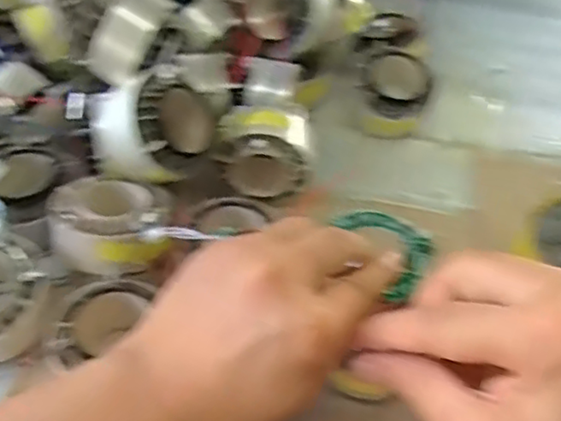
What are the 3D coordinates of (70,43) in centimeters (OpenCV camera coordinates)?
(-15.2, -12.1, 45.7)

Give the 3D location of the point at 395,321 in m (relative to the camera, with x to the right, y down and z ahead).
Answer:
(0.048, 0.047, 0.265)

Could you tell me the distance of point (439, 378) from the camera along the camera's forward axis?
252 millimetres

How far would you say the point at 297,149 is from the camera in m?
0.405

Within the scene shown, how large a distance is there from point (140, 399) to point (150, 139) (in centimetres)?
15.6

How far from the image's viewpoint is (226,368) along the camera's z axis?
26.5 cm

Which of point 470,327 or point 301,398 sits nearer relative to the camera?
point 470,327

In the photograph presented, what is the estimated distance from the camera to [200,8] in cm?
46.2

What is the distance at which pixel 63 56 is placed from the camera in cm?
45.9

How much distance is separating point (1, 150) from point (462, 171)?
0.325 meters

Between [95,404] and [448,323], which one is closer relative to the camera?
[448,323]

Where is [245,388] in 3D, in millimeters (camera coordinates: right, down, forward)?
(-15, 75, 265)

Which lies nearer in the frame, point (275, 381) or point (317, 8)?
point (275, 381)

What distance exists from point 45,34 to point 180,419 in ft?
0.998

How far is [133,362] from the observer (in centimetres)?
27.8

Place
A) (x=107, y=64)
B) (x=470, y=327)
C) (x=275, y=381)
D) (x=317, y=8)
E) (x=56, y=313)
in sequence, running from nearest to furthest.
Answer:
(x=470, y=327)
(x=275, y=381)
(x=56, y=313)
(x=107, y=64)
(x=317, y=8)

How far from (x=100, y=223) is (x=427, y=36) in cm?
36.4

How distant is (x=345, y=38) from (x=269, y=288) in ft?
0.988

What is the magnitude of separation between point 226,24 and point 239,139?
0.118 m

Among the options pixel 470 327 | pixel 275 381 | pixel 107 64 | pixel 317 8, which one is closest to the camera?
pixel 470 327

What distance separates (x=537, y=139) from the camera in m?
0.506

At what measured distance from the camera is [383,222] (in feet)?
1.208

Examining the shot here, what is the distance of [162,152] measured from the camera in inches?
14.45
